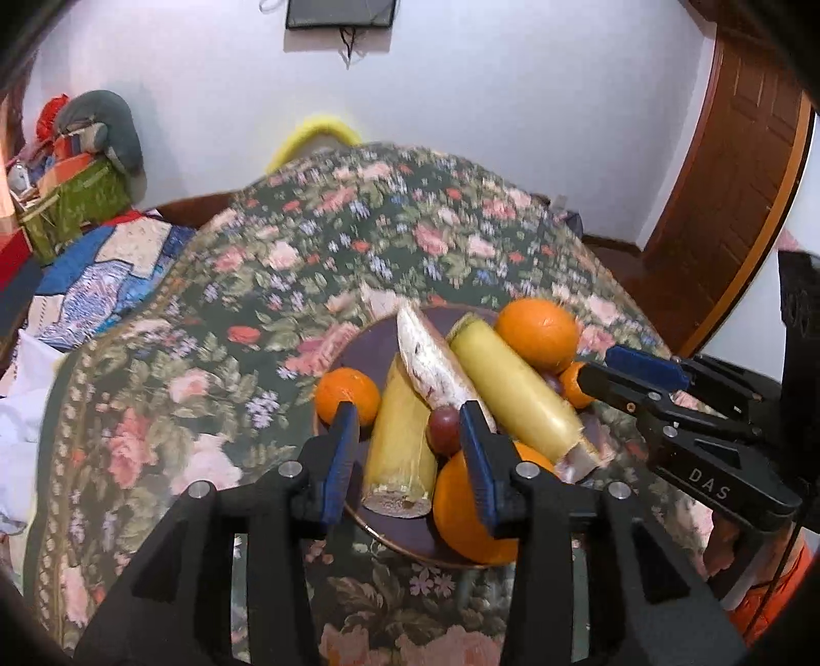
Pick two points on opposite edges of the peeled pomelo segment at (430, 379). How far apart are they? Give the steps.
Actual size: about 2.8 cm
Endpoints: (415, 389), (458, 362)
Apparent size = sqrt((458 - 415)^2 + (389 - 362)^2) = 51 px
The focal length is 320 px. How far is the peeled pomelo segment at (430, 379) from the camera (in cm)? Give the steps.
Depth = focal length * actual size / apparent size = 320 * 2.8 / 51 = 17.6 cm
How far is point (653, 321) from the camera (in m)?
1.37
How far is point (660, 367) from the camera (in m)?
0.14
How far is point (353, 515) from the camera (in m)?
0.14
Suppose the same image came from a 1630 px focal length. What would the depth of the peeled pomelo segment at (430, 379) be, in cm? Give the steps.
Depth = focal length * actual size / apparent size = 1630 * 2.8 / 51 = 89.5 cm
